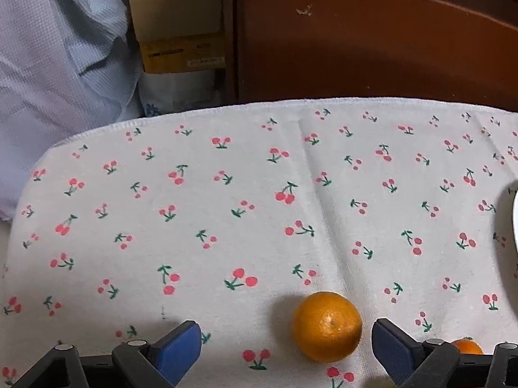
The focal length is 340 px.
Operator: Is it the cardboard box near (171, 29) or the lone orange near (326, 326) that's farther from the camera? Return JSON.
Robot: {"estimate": "cardboard box"}
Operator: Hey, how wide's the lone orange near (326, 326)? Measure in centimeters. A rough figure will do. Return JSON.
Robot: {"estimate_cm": 3}
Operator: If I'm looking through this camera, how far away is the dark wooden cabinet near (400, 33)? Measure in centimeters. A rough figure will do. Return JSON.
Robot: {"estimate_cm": 27}
